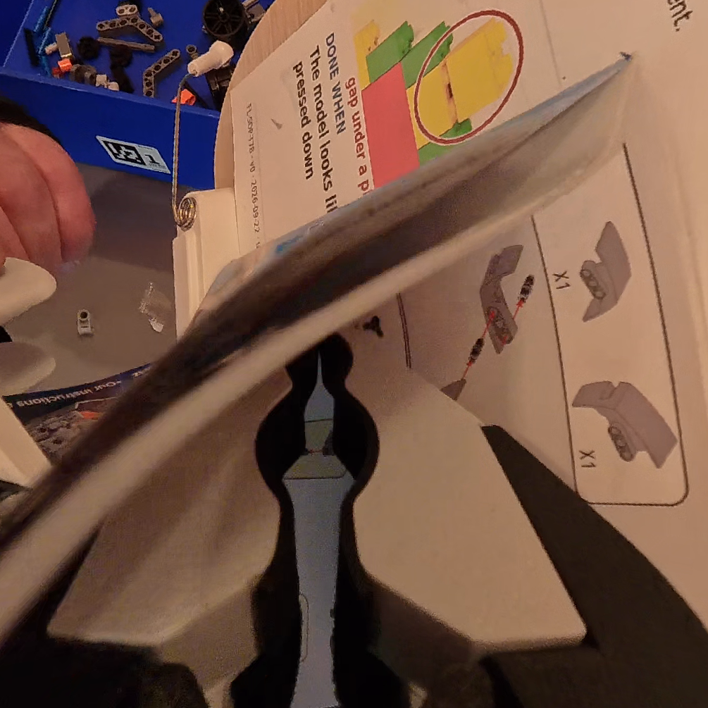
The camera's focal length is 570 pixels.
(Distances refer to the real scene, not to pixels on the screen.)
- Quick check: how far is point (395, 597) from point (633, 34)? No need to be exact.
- 4 in or so.
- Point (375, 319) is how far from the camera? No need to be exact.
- About 6 in.
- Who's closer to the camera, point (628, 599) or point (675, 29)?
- Point (628, 599) is closer.
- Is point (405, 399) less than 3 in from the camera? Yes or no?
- No.
